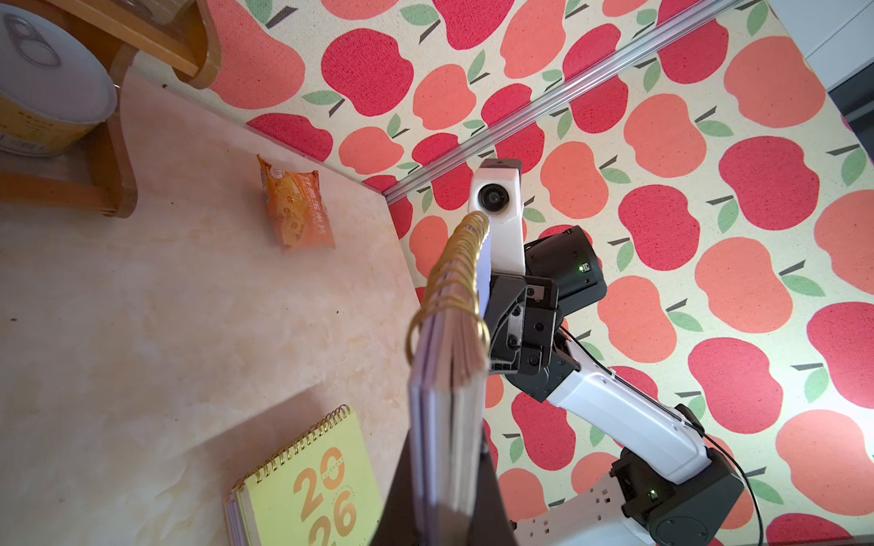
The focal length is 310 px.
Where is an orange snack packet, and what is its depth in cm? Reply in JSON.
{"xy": [296, 207], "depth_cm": 44.8}
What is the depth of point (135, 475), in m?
0.232
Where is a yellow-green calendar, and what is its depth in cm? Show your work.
Position in the image: (307, 499)
Edge pixels: (225, 513), (372, 470)
Size in pixels = sqrt((372 - 225)**2 + (513 - 470)**2) = 153 px
Physical size ~ 15.0 cm
Distance = focal length * physical size / size in pixels = 310 * 15.0 / 153 = 30.4 cm
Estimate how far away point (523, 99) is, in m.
0.762
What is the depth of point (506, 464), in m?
0.800
